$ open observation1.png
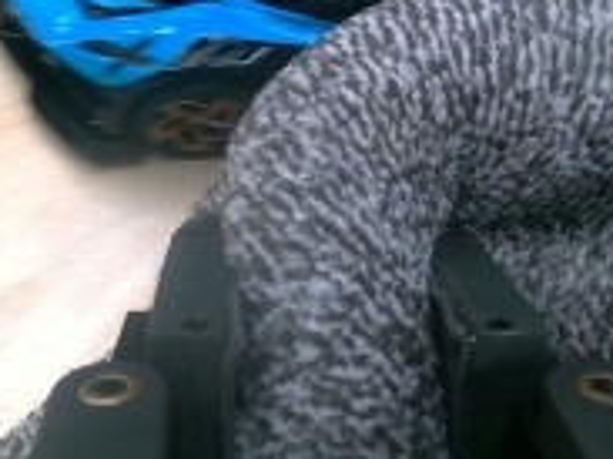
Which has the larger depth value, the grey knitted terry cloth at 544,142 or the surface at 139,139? Of the grey knitted terry cloth at 544,142 and the surface at 139,139, the more remote from the camera is the surface at 139,139.
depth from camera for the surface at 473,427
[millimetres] The surface at 473,427 lies at roughly 67 millimetres from the camera.
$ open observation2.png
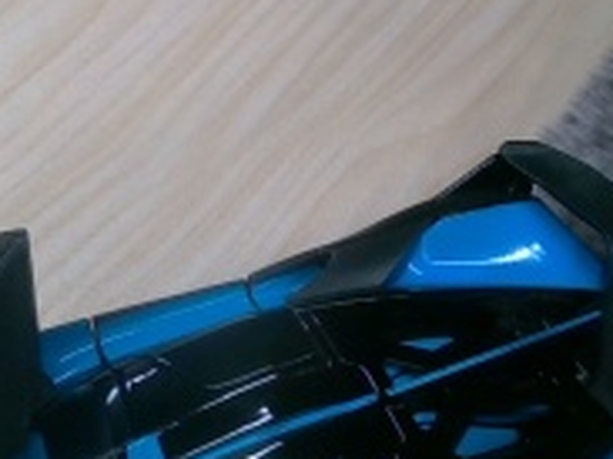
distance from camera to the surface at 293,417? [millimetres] The scene depth at the surface at 293,417 is 90 millimetres.
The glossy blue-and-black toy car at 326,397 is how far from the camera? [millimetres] Judging by eye, the glossy blue-and-black toy car at 326,397 is 92 millimetres from the camera.
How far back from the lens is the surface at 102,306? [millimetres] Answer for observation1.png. The distance between the lens and the surface at 102,306 is 115 millimetres.
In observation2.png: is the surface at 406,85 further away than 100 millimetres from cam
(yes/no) Yes.
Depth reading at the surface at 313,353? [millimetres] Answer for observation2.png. From where the picture was taken, the surface at 313,353 is about 97 millimetres away.
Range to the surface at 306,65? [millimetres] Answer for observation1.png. Judging by eye, the surface at 306,65 is 83 millimetres from the camera.
